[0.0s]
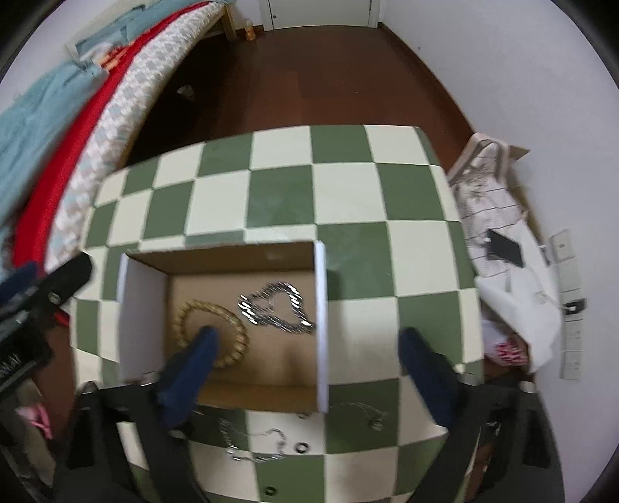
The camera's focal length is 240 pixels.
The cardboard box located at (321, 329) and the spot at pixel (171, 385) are 10.2 centimetres apart.
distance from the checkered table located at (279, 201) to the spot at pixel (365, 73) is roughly 123.3 centimetres
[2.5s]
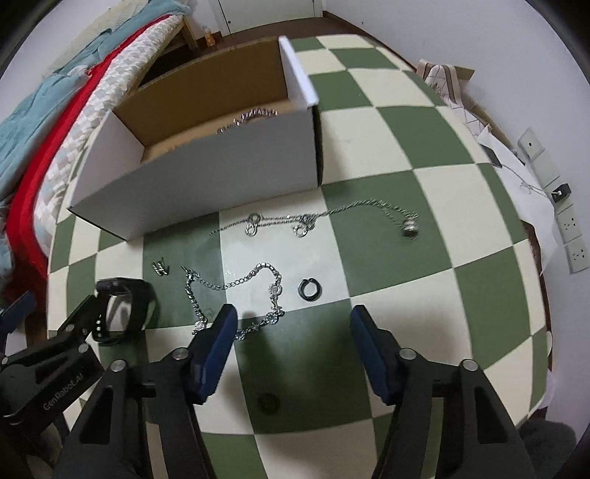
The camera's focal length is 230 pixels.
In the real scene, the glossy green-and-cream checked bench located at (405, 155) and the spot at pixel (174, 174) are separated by 16.7 centimetres, point to point.
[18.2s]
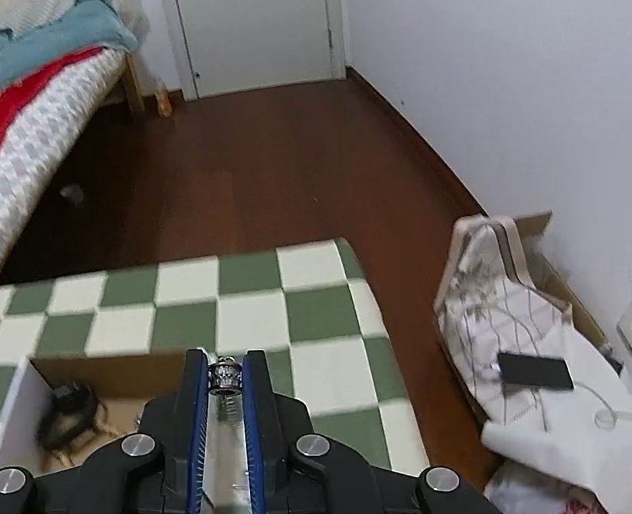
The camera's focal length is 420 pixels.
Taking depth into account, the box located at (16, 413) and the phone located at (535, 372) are 74.8 centimetres apart.
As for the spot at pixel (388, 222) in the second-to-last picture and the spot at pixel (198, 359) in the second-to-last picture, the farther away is the spot at pixel (388, 222) in the second-to-last picture.
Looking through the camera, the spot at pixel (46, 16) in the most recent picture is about 156.0 centimetres away.
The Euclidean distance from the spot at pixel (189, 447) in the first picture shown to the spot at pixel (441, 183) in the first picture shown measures 43.9 centimetres.
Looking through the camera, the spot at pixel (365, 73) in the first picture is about 96.0 centimetres away.
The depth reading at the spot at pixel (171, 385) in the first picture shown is 6.5 centimetres.
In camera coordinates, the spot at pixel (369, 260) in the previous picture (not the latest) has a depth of 13.6 centimetres.
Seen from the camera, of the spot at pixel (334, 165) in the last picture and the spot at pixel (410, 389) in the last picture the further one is the spot at pixel (334, 165) in the last picture.
